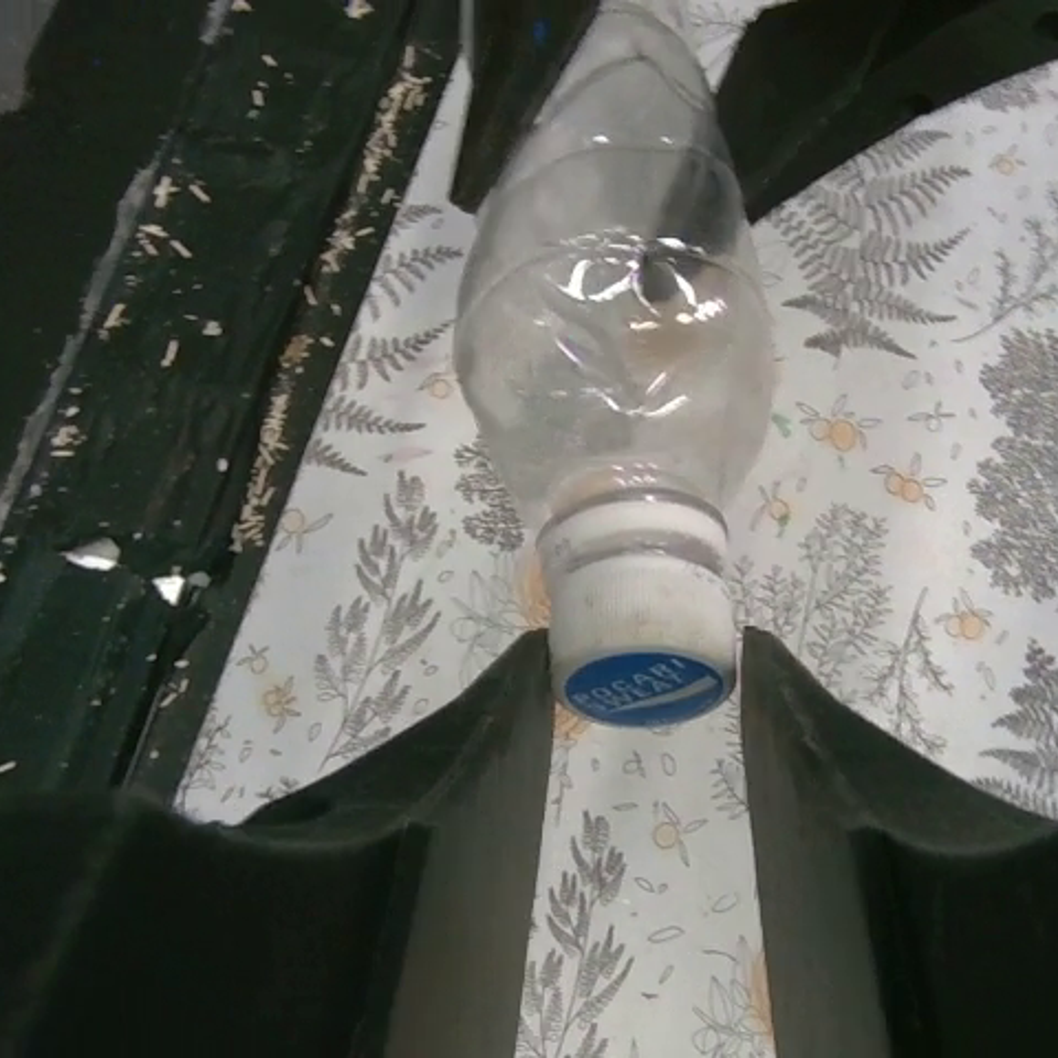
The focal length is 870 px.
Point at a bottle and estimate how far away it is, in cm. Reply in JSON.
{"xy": [616, 342], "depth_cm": 14.1}
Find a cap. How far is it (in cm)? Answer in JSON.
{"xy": [640, 611], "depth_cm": 12.5}
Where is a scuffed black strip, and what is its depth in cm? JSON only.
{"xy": [272, 186], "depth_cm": 33.5}
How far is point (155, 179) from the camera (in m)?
0.324
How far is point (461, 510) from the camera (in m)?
0.324
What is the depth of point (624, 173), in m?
0.154
